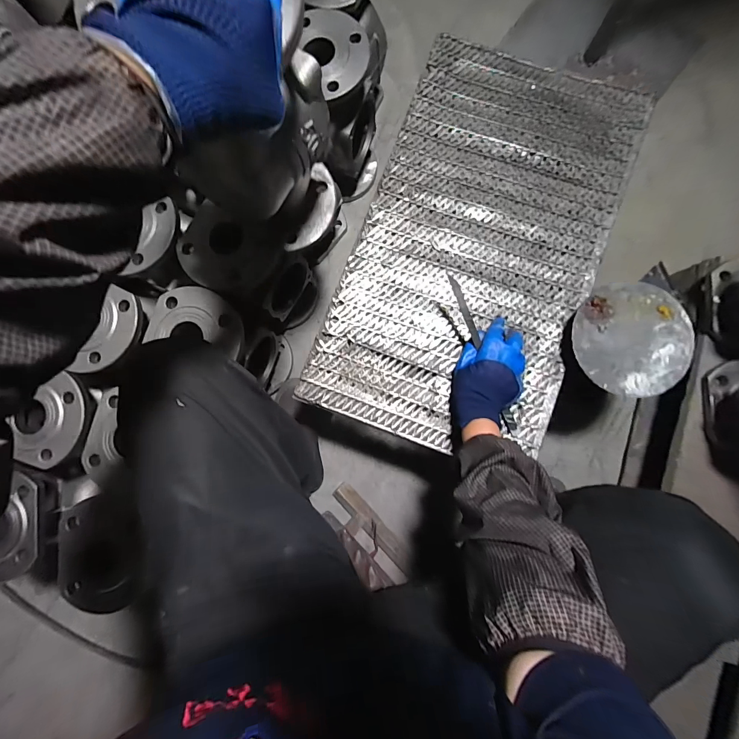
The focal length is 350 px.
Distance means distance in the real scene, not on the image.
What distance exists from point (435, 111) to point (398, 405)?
0.51 m

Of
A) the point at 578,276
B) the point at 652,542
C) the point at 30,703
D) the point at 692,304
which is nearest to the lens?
the point at 652,542

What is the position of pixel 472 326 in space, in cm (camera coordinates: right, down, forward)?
(15.4, -6.5, 51.8)

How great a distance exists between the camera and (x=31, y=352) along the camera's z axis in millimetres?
168

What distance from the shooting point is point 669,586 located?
11.40 inches

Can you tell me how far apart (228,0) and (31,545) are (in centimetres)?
68.7

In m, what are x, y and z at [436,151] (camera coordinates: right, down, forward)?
(0.115, -0.378, 0.599)

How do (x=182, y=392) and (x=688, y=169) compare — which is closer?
(x=182, y=392)

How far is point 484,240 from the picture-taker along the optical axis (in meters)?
0.58

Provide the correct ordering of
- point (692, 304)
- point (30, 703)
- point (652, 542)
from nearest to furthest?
point (652, 542) → point (692, 304) → point (30, 703)

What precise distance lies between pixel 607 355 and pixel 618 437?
1.045 feet

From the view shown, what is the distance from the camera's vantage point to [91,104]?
153 millimetres

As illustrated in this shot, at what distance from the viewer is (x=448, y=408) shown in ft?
1.81

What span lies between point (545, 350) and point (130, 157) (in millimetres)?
561

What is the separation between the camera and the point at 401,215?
0.59 meters

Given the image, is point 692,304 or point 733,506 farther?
point 692,304

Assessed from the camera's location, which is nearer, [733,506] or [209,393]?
[209,393]

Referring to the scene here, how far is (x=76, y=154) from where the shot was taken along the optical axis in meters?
0.15

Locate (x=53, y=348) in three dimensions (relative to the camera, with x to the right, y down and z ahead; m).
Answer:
(-0.164, -0.011, 0.179)

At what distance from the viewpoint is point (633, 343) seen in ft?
1.65

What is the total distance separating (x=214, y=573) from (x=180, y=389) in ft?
0.59

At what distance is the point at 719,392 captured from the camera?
1.910ft

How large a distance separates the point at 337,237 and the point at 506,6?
0.69 m
